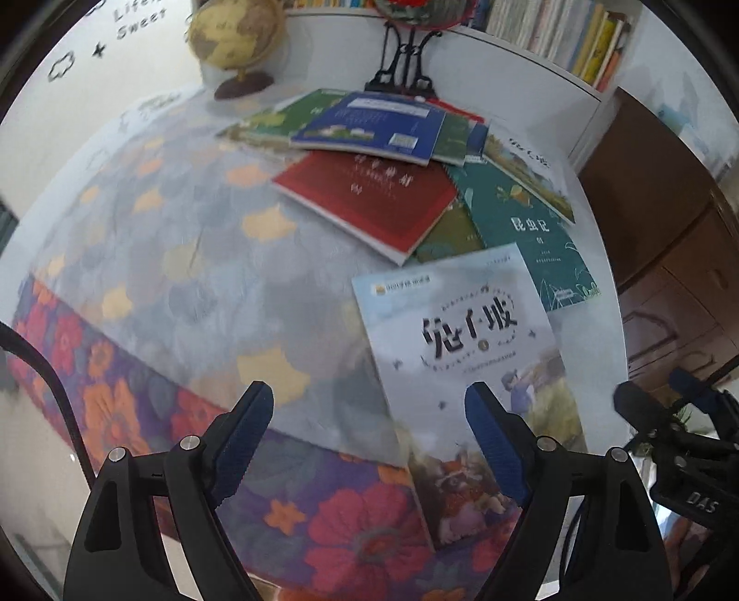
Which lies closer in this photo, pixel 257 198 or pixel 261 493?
pixel 261 493

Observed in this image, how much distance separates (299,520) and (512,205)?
37.2cm

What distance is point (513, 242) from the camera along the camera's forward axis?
10.29 inches

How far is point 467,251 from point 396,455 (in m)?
0.192

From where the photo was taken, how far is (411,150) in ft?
0.890

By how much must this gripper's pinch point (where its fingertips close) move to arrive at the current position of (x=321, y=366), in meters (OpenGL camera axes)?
(-0.033, -0.008, -0.075)

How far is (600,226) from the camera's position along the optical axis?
0.416 meters

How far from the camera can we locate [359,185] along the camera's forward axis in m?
0.270

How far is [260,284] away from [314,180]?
0.404 ft

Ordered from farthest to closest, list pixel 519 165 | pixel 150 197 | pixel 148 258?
1. pixel 519 165
2. pixel 150 197
3. pixel 148 258

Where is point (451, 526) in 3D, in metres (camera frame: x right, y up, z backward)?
(0.064, -0.162, -0.159)

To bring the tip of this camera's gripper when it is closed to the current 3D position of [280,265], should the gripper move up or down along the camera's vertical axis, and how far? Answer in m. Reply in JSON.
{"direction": "up", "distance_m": 0.073}

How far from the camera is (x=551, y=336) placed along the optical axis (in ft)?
0.754

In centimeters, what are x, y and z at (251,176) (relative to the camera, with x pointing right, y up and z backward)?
(-13.4, 15.5, -28.9)

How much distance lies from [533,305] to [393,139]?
234 millimetres

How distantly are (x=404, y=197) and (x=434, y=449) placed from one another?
228 millimetres

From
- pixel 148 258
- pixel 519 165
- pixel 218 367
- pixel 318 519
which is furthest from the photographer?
pixel 519 165

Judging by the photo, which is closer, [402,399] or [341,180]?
[402,399]

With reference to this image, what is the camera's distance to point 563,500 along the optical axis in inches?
1.74

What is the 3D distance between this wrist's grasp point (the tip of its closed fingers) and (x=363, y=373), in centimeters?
7.7

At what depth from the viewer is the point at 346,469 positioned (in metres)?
0.175

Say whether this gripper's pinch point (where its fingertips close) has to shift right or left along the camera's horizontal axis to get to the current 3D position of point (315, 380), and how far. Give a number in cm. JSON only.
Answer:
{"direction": "left", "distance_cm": 3.6}

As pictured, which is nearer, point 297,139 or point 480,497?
point 480,497

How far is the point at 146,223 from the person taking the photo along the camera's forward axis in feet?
0.821

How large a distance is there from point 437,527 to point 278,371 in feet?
0.554

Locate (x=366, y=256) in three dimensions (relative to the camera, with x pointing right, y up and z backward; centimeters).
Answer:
(0.0, 4.7, -25.2)

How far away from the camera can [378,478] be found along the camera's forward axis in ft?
0.568
